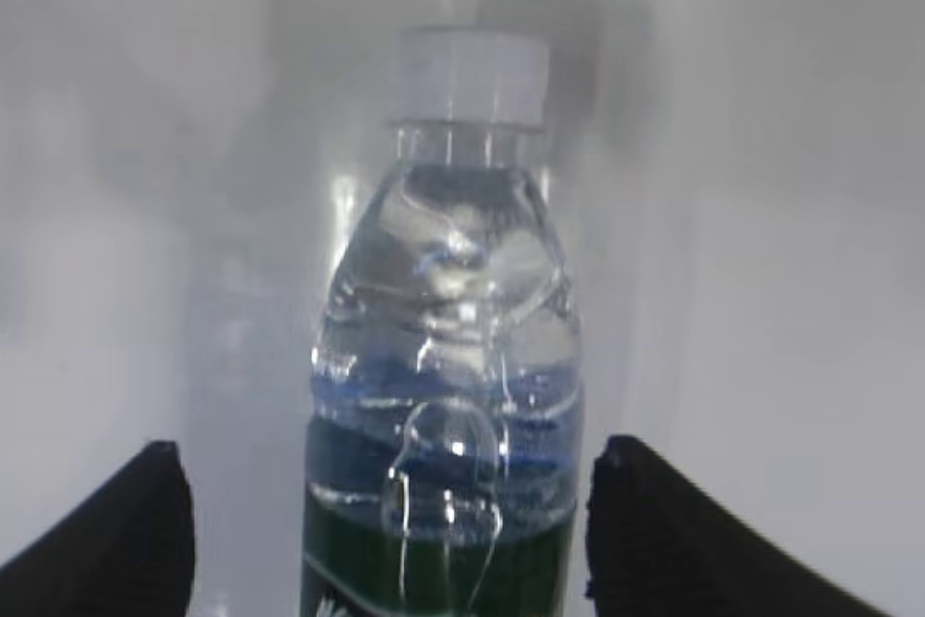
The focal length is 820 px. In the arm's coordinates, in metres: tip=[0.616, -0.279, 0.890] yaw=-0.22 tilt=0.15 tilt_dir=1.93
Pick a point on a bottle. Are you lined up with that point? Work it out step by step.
Bottle: pixel (444, 443)
Spot straight below the gripper: (399, 350)
Gap right in the picture ≈ 0.010 m
Gap up in the picture ≈ -0.016 m
Picture right, in the arm's axes = (cos(yaw), sin(yaw)) = (cos(-0.22), sin(-0.22)) = (0.976, -0.218)
Picture up, in the arm's axes = (-sin(yaw), cos(yaw)) = (0.218, 0.976)
Move = gap right * picture right + gap up * picture up = 0.010 * (0.976, -0.218) + (-0.016) * (0.218, 0.976) = (0.006, -0.018) m
Goal = tip + move = (0.616, -0.279) + (0.006, -0.018) = (0.622, -0.297) m
Length of the move = sqrt(0.006^2 + (-0.018)^2) = 0.019 m
Lined up (within 0.02 m)? 0.019 < 0.02, so yes
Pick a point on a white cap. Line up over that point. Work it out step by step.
White cap: pixel (459, 74)
Spot straight below the gripper: (399, 350)
Gap right in the picture ≈ 0.011 m
Gap up in the picture ≈ 0.054 m
Picture right, in the arm's axes = (cos(yaw), sin(yaw)) = (cos(-0.22), sin(-0.22)) = (0.976, -0.218)
Picture up, in the arm's axes = (-sin(yaw), cos(yaw)) = (0.218, 0.976)
Move = gap right * picture right + gap up * picture up = 0.011 * (0.976, -0.218) + 0.054 * (0.218, 0.976) = (0.023, 0.050) m
Goal = tip + move = (0.616, -0.279) + (0.023, 0.050) = (0.639, -0.229) m
Length of the move = sqrt(0.023^2 + 0.050^2) = 0.055 m
Lined up to begin with (within 0.02 m)? 0.055 >= 0.02, so no
